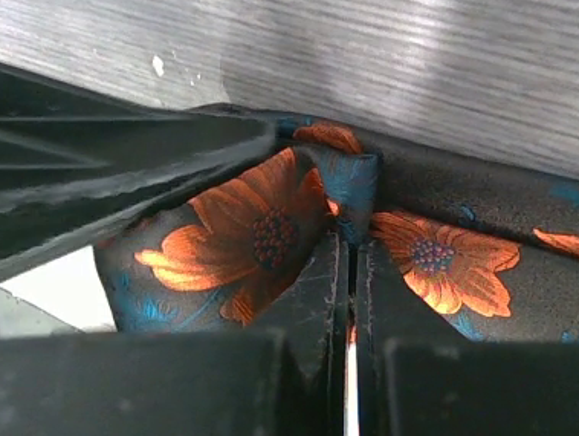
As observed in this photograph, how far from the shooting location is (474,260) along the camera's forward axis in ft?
0.42

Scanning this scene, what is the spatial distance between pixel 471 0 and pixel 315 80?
0.04 m

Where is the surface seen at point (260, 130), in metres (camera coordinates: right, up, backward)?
(-0.006, 0.019, -0.133)

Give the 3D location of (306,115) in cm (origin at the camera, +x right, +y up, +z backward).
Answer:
(0.4, 2.5, -14.3)

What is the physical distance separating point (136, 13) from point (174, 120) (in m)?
0.04

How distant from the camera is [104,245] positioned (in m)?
0.13

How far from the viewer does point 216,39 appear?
0.14 m

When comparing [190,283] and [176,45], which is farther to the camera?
[176,45]

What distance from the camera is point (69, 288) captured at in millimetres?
302

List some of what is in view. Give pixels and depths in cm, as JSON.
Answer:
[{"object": "orange-flowered fabric", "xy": [344, 179], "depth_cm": 13.1}]

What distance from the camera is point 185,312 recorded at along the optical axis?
12.6cm

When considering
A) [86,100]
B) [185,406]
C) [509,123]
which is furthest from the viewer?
[86,100]

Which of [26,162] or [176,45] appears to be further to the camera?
[176,45]

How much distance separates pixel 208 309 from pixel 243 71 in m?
0.06

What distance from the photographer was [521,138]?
114 mm

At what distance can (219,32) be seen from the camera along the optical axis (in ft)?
0.47

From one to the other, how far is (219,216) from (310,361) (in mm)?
56

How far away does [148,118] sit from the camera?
0.439 ft
